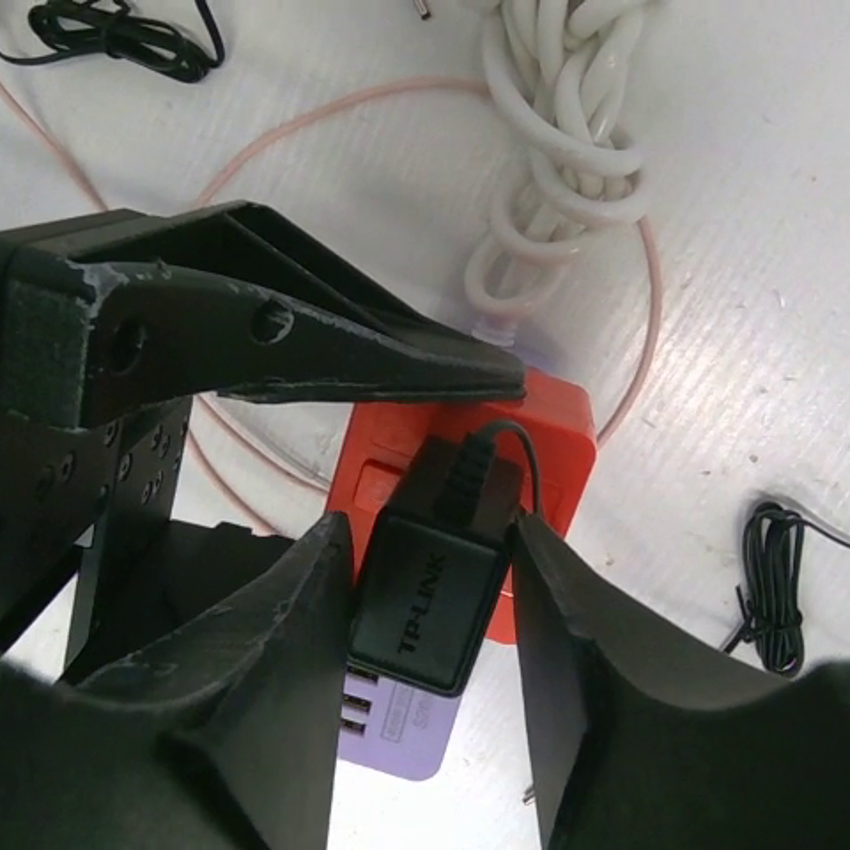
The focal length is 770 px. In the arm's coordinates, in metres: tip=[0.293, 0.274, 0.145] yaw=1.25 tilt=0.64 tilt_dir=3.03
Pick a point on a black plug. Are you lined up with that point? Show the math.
Black plug: at (438, 544)
Going straight down, the gripper lands at: (430, 516)
Error right in the image: about 0.004 m
Error up in the image: about 0.003 m
Image right, in the arm's axes = (cos(yaw), sin(yaw)) = (cos(1.25), sin(1.25)) = (0.315, 0.949)
Image up, in the arm's axes = (-sin(yaw), cos(yaw)) = (-0.949, 0.315)
Move = error right * image right + error up * image up = 0.004 * (0.315, 0.949) + 0.003 * (-0.949, 0.315) = (-0.002, 0.005) m
Goal = tip + move = (0.293, 0.274) + (-0.002, 0.005) = (0.291, 0.279) m
Distance to move = sqrt((-0.002)^2 + 0.005^2) = 0.005 m
Lined up (within 0.02 m)? 0.005 < 0.02, so yes
